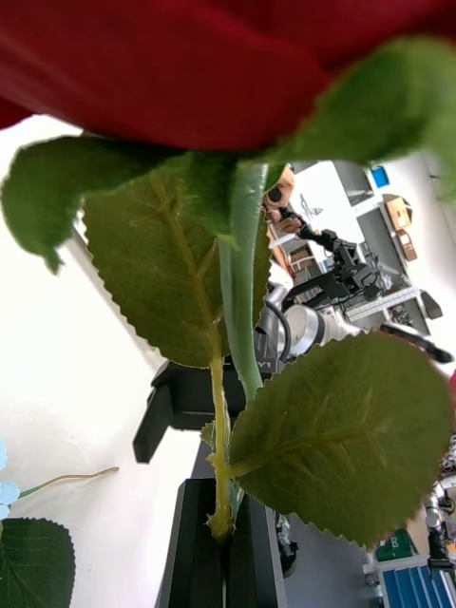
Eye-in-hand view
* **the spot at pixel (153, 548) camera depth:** 20.6 inches.
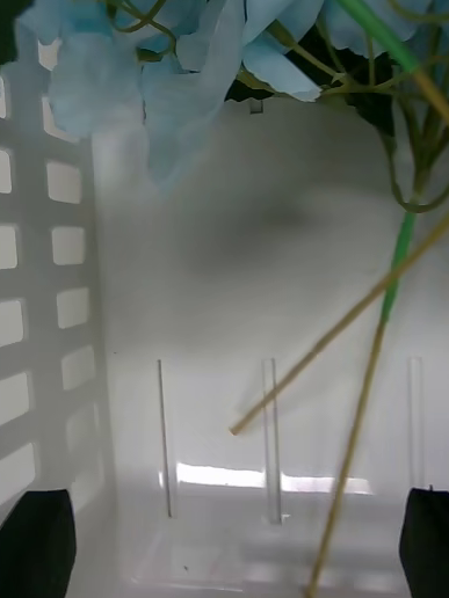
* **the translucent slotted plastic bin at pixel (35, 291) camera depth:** 6.5 inches.
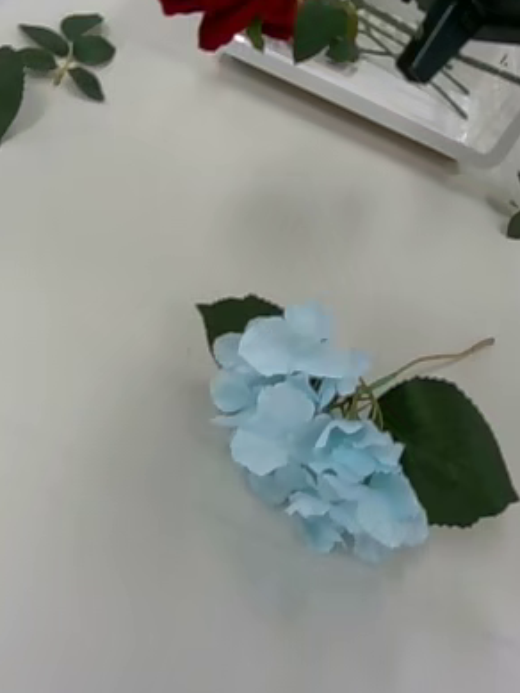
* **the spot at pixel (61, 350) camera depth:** 18.5 inches.
